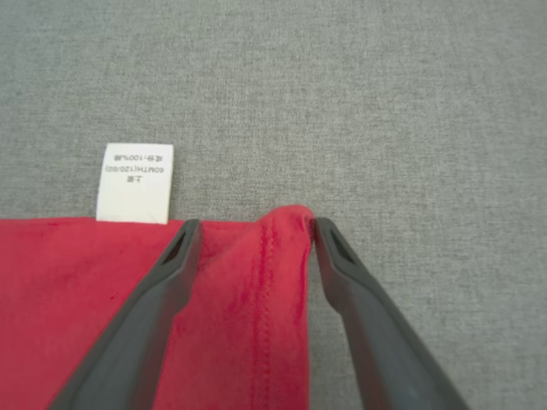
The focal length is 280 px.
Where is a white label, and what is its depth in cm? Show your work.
Position in the image: (134, 194)
Endpoints: (133, 221), (136, 143)
Apparent size = sqrt((136 - 133)**2 + (221 - 143)**2) = 78 px
Physical size ~ 3.1 cm
Distance from the camera = focal length * physical size / apparent size = 280 * 3.1 / 78 = 11.1 cm
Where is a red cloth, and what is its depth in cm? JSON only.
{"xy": [7, 289], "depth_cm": 10.2}
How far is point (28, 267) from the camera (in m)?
0.10
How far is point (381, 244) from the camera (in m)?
0.11
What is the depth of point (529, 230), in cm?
11.3
